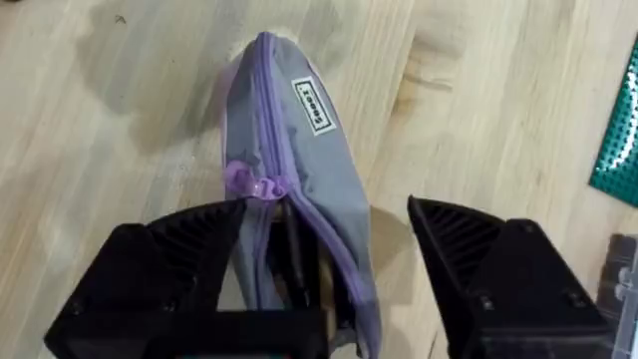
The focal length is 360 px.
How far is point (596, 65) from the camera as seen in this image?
0.34 m

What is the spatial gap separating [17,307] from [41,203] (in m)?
0.07

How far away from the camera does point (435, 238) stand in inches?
6.76

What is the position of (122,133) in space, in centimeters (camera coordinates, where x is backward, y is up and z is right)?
(-27.3, 3.1, -15.1)

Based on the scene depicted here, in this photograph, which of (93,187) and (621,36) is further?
(621,36)

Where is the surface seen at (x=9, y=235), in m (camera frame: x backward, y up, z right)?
(-0.258, -0.044, -0.222)

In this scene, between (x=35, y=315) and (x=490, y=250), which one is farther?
(x=35, y=315)

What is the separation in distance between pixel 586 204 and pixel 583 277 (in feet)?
0.21

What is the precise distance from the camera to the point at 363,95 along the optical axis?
0.30m

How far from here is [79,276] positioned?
263 mm

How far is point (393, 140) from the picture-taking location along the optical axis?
0.999 feet

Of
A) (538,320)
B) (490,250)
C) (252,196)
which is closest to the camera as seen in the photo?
(538,320)

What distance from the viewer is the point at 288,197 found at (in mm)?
216

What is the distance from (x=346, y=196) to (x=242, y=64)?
0.358 ft

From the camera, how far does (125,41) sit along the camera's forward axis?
278mm

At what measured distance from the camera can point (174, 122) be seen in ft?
0.92

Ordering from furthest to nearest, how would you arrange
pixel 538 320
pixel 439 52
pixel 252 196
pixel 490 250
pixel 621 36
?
pixel 621 36, pixel 439 52, pixel 252 196, pixel 490 250, pixel 538 320

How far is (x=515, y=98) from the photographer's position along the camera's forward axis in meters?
0.32

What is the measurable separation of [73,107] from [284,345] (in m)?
0.26

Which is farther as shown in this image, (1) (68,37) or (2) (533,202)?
(2) (533,202)

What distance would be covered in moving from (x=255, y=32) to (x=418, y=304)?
0.846ft

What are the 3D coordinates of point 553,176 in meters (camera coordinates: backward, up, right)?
(-0.326, -0.001, 0.206)

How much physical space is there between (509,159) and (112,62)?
1.096 ft
